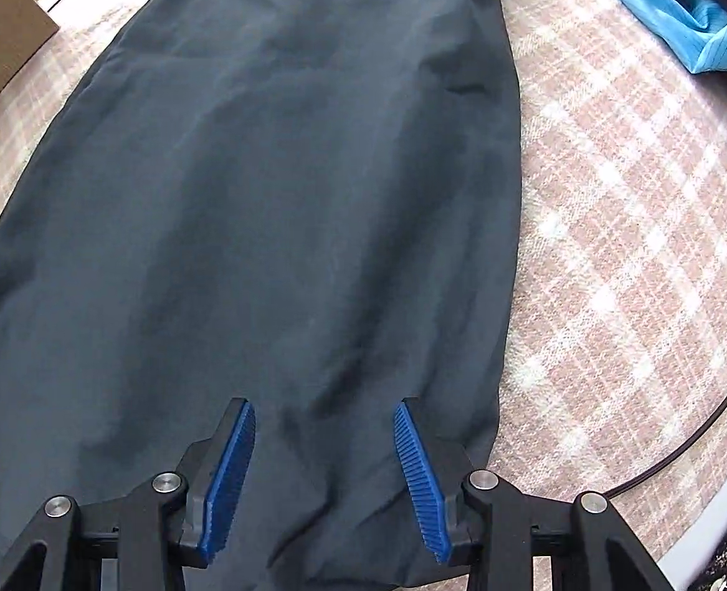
Question: Depth estimate for point (171, 254), please. No need to be exact.
Answer: 0.15 m.

Question: Say the depth of the pink checked cloth @ (637, 270). No need to be exact.
Answer: 0.16 m.

Question: How far off is point (217, 134) from the pink checked cloth @ (637, 270)? No need to be exact.
Answer: 0.22 m.

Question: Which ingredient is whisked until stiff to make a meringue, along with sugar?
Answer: Egg whites

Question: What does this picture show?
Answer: An open gripper with blue ribbed pads is held over a dark grey cloth lying on a pink and white checked fabric, with a bright blue item and a brown object at the top corners.

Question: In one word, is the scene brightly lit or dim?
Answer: Bright

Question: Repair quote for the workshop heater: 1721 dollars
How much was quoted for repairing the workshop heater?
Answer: The repair was quoted at 1721 dollars.

Question: What's the z-distance of point (210, 354) from the camera? No need to be exact.
Answer: 0.15 m.

